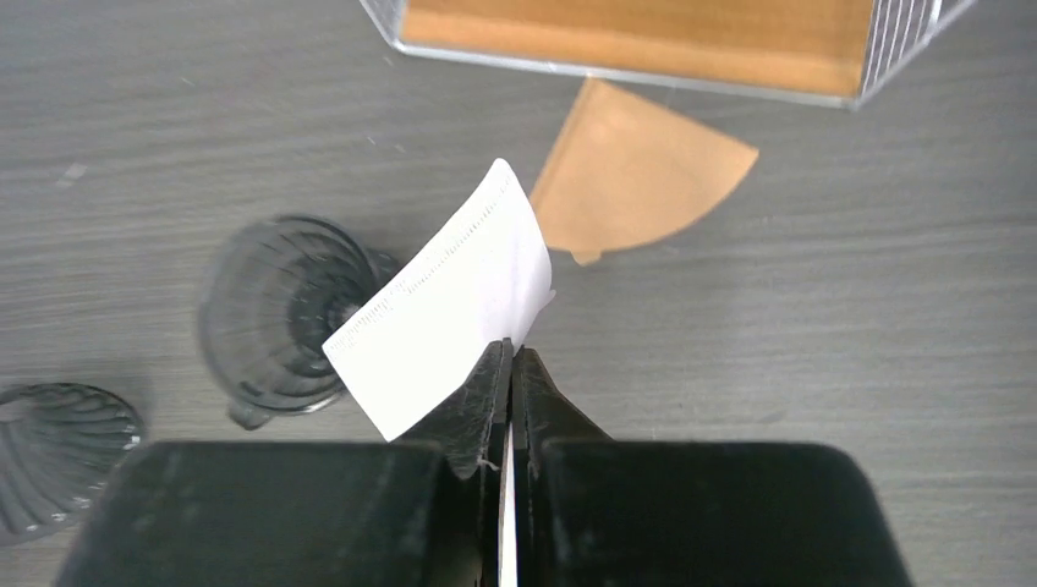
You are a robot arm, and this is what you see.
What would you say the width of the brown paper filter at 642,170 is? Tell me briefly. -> Something like 10.2cm.
